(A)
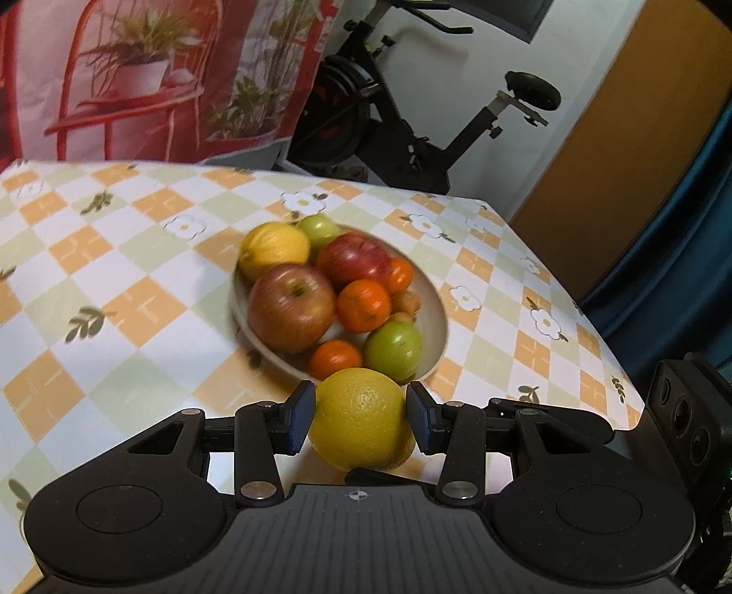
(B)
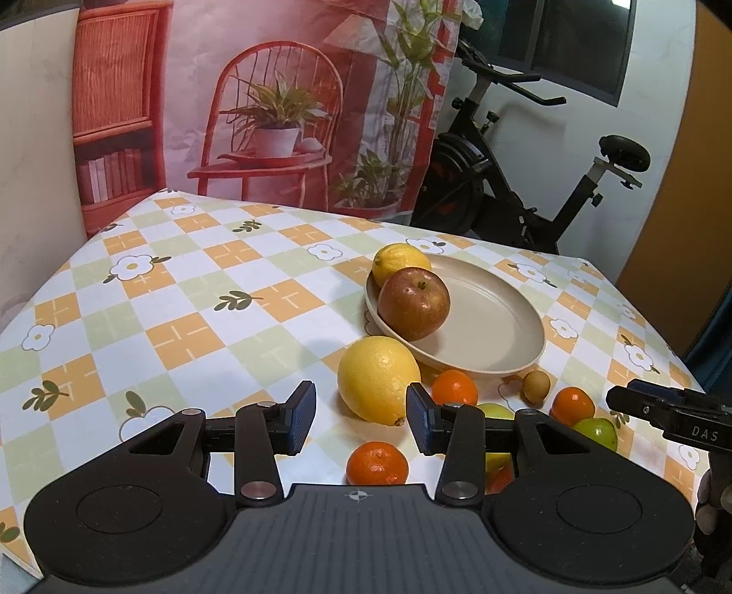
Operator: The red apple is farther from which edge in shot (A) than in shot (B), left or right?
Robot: Right
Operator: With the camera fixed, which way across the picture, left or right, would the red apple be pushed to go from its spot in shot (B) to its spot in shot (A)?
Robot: Left
